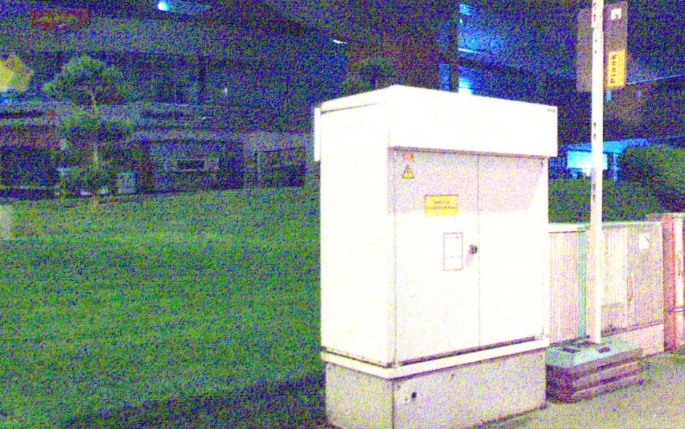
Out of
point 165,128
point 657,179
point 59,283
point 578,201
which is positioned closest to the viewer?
point 59,283

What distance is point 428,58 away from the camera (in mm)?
46025

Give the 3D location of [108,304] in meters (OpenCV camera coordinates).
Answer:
(-1.79, 0.67, 6.12)

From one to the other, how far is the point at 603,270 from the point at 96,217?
8.31m

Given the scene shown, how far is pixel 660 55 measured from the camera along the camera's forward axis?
48.1 m

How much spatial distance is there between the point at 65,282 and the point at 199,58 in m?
46.9

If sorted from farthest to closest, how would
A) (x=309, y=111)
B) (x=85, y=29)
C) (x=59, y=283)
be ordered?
1. (x=309, y=111)
2. (x=85, y=29)
3. (x=59, y=283)

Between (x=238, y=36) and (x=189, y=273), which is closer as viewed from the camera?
(x=189, y=273)

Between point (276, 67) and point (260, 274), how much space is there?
47219 millimetres

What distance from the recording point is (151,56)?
50.9 meters

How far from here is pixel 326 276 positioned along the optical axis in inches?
174

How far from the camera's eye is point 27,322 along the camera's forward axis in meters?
5.60

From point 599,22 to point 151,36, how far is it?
161 feet

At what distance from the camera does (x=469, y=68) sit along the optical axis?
63461mm

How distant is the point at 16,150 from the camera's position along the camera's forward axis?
6260cm

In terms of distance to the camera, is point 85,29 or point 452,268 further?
point 85,29

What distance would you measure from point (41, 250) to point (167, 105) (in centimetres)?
4535

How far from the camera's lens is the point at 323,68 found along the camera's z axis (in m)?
55.3

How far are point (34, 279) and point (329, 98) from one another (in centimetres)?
332

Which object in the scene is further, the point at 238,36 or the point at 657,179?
the point at 238,36

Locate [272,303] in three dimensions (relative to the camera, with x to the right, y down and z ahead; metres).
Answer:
(-0.58, 0.75, 6.59)

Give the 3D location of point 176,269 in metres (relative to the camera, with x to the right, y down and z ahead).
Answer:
(-1.53, 0.50, 7.29)

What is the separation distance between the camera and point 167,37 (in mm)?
51025
